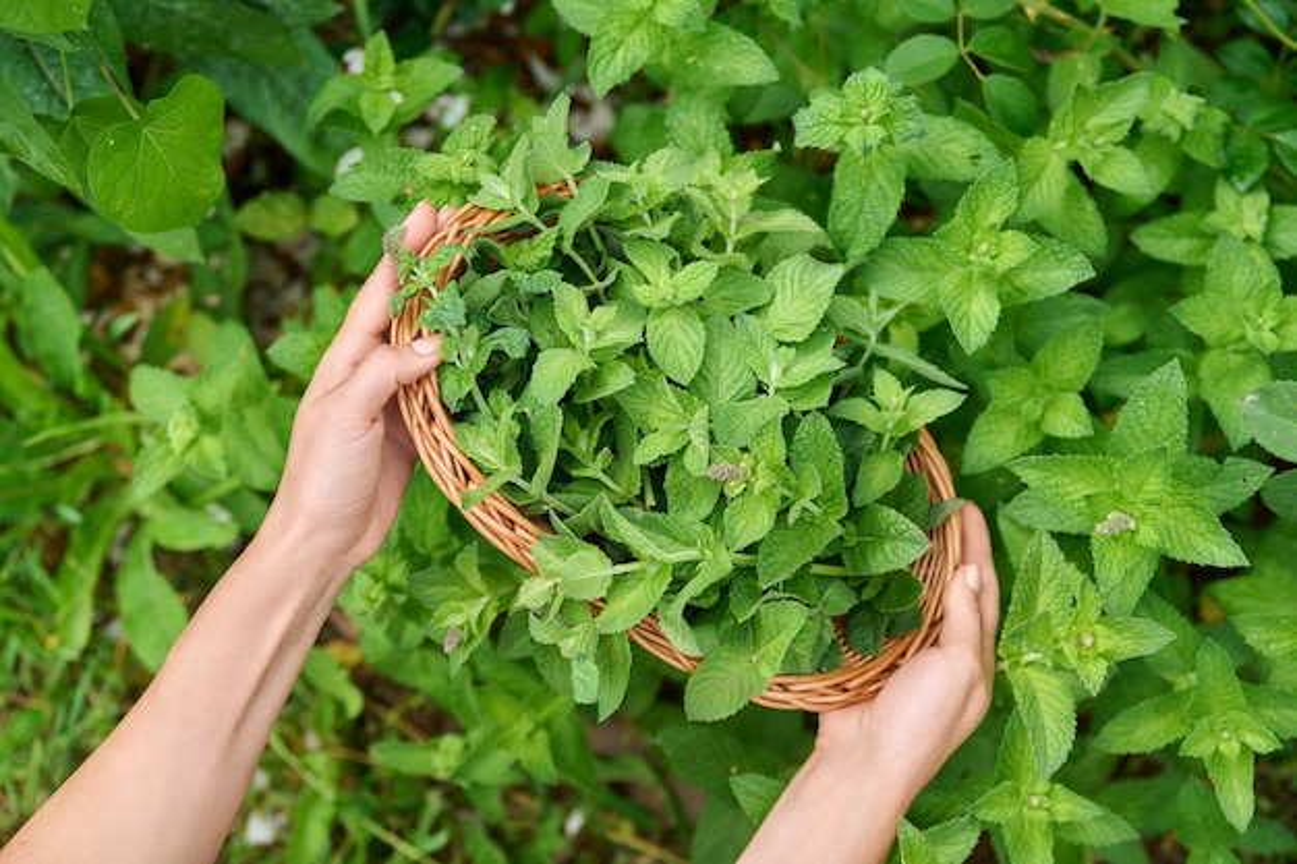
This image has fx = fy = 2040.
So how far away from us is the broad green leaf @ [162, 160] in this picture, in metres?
The depth is 0.986 metres.
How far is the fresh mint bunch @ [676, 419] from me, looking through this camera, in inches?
About 37.0 inches.
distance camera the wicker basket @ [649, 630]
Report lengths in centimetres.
Approximately 97.3 centimetres.
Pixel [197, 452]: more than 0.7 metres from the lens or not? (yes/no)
yes
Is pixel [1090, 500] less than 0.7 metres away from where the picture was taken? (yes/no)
no
